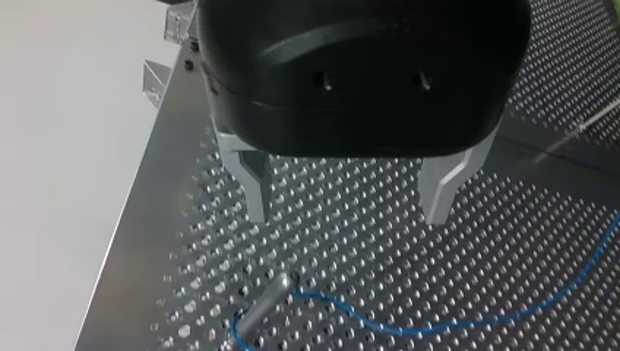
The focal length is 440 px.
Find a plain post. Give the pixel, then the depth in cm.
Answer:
[266, 300], 26.2 cm

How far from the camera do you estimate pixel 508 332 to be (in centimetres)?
45.6

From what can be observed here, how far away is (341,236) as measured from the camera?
44.3cm

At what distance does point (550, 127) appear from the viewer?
657 mm

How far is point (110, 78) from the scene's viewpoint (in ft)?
1.551

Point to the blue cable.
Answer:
[410,329]

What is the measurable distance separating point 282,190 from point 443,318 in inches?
7.95

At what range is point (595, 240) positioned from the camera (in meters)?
0.571

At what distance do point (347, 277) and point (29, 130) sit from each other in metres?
0.320

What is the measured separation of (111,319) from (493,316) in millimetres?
360

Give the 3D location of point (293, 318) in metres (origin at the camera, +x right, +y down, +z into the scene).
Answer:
(-0.019, 0.111, 0.385)

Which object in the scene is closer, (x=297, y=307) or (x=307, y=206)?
(x=297, y=307)

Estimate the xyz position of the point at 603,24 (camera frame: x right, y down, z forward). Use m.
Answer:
(0.585, -0.336, 0.900)

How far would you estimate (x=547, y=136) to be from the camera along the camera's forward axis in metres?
0.644

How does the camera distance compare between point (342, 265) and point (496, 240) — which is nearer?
point (342, 265)

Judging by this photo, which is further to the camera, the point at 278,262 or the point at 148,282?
the point at 278,262

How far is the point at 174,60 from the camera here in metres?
0.522

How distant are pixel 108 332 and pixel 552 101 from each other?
67.8 cm

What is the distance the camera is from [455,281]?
0.464 metres
